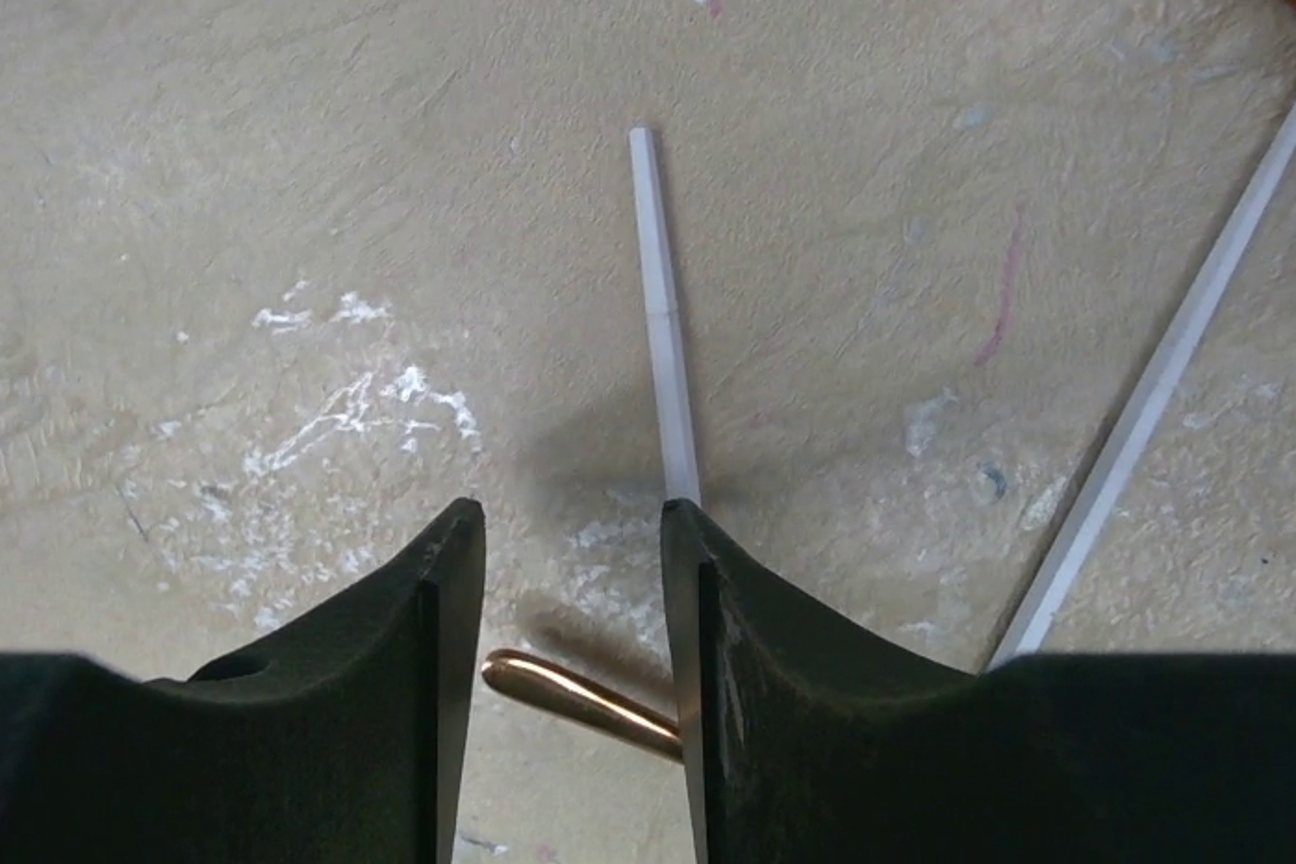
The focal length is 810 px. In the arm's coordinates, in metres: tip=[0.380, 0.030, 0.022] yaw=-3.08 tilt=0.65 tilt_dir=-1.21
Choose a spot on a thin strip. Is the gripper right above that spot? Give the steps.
Thin strip: pixel (1174, 353)
Going straight down, the gripper lands at: (586, 491)
Error right in the picture: about 0.099 m
Error up in the picture: about 0.033 m
Picture right, in the arm's axes = (cos(yaw), sin(yaw)) = (cos(-3.08), sin(-3.08)) = (-0.998, -0.062)
Picture up, in the arm's axes = (-sin(yaw), cos(yaw)) = (0.062, -0.998)
Move = error right * picture right + error up * picture up = 0.099 * (-0.998, -0.062) + 0.033 * (0.062, -0.998) = (-0.097, -0.039) m
Goal = tip + move = (0.380, 0.030) + (-0.097, -0.039) = (0.283, -0.009) m
Distance to move = sqrt((-0.097)^2 + (-0.039)^2) = 0.105 m
Lined up (within 0.02 m)? 0.105 >= 0.02, so no
